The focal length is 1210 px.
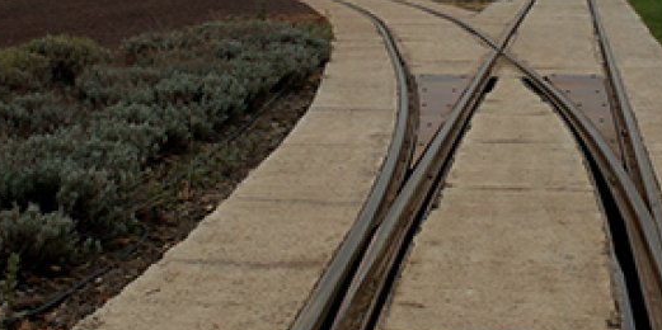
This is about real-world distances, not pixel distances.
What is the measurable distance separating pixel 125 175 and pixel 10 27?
32.4ft

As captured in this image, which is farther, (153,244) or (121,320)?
(153,244)

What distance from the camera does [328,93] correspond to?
11.6m

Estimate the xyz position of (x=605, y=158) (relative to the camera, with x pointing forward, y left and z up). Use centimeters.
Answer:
(825, -191, 5)

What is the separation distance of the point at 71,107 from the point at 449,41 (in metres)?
7.68

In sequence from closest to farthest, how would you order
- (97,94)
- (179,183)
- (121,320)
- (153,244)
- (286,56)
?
(121,320) → (153,244) → (179,183) → (97,94) → (286,56)

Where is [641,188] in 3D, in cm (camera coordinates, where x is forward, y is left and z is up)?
(742, -194, -15)

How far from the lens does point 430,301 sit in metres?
5.48

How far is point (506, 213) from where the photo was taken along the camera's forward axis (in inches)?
276

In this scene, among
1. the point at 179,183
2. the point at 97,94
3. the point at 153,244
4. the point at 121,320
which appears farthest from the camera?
the point at 97,94

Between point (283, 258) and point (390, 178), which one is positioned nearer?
point (283, 258)

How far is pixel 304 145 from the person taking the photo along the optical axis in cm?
914

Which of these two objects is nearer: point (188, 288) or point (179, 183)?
point (188, 288)

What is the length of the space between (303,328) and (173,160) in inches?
151

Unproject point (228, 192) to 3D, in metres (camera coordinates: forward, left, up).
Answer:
(7.78, 0.65, -0.17)

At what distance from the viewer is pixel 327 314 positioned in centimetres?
519

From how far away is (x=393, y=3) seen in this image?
78.1 ft

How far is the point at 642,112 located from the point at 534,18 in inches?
417

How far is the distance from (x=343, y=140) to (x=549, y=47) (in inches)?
281

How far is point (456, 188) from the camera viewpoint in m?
7.65

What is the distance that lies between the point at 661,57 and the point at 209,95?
22.2ft

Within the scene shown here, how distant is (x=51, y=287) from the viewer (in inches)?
230

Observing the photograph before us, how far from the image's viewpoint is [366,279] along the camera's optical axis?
5700mm
